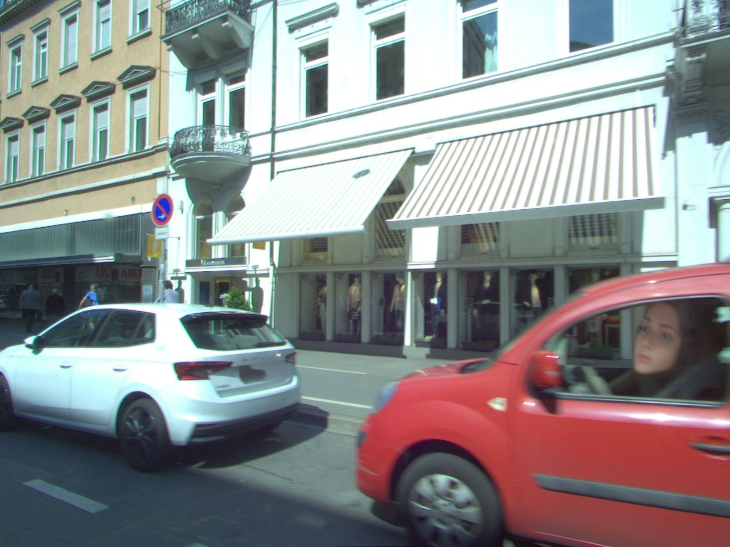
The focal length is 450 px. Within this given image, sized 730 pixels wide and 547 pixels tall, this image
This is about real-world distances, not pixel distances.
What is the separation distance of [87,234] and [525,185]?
17344 mm

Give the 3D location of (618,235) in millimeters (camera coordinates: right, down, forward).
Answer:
(5131, -743, 8838)

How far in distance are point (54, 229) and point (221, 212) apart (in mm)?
10154

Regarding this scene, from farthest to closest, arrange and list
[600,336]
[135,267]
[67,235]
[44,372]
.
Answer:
[67,235] → [135,267] → [44,372] → [600,336]

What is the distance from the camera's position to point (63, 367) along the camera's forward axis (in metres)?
4.66

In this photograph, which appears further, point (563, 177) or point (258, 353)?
point (563, 177)

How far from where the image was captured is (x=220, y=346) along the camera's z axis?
417 cm

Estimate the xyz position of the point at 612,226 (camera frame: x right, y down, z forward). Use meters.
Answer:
(5.28, -0.96, 9.33)

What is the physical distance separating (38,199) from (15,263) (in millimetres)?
3253

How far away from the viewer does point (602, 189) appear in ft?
22.5

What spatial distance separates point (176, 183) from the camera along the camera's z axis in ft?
52.3

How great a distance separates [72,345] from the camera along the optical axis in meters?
4.84

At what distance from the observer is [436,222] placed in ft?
26.3

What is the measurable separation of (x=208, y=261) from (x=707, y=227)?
13.1 m

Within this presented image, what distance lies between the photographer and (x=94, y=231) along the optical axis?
59.7 feet

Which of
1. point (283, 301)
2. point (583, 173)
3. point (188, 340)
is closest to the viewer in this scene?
point (188, 340)

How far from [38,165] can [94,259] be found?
890cm

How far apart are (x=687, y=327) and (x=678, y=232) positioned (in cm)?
598

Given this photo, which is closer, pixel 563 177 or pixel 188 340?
pixel 188 340

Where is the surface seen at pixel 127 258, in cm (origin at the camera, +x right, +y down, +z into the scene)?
(-828, -50, 1608)

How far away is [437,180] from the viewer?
9.25 meters

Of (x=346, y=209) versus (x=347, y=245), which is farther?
(x=347, y=245)

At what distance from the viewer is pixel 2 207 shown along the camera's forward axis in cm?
2326
